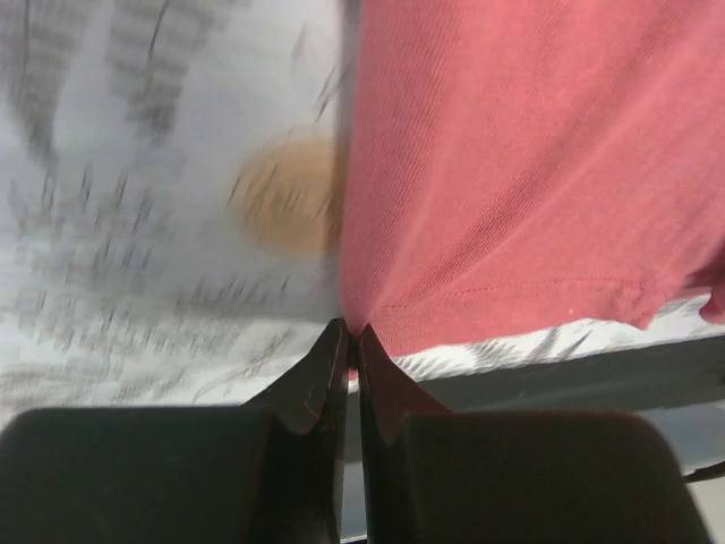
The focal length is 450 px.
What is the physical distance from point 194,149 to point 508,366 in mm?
184

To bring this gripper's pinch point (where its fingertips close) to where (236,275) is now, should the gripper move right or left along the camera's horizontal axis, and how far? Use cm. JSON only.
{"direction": "left", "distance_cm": 3.2}

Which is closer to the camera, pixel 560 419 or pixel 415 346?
pixel 560 419

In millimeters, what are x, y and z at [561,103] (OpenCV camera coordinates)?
(49, -41, 104)

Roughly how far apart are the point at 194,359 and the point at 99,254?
2.40 inches

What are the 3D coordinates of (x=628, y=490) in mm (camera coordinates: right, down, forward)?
(18, 14, 29)

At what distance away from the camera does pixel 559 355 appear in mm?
221

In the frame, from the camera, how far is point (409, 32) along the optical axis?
0.081 metres

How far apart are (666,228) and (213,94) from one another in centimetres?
15.2

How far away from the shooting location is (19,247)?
0.103 meters

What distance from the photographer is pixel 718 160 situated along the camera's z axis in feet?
0.431

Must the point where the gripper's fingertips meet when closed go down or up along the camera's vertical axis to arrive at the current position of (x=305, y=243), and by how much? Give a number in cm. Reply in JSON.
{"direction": "up", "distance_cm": 2.7}

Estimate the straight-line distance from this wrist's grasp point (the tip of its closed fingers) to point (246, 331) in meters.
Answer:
0.035

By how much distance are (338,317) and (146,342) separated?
6.3 centimetres

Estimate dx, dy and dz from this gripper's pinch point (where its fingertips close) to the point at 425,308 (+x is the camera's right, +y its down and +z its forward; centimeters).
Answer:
(2.6, -0.7, 0.6)

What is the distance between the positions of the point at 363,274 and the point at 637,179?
0.285ft

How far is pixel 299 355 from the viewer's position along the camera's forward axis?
171 mm

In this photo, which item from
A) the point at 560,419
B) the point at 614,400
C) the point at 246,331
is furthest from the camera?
the point at 614,400

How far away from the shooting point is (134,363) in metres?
0.153

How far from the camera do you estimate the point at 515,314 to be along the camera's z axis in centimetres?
17.1

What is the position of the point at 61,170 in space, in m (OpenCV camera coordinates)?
(-0.060, -0.022, 0.090)

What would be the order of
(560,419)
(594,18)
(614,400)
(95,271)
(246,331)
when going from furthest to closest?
(614,400) → (246,331) → (95,271) → (594,18) → (560,419)

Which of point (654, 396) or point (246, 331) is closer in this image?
point (246, 331)

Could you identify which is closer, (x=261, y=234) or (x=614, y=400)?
(x=261, y=234)

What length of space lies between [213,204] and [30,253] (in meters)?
0.046

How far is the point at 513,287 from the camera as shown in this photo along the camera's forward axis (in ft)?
0.527

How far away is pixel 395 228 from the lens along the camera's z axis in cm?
12.1
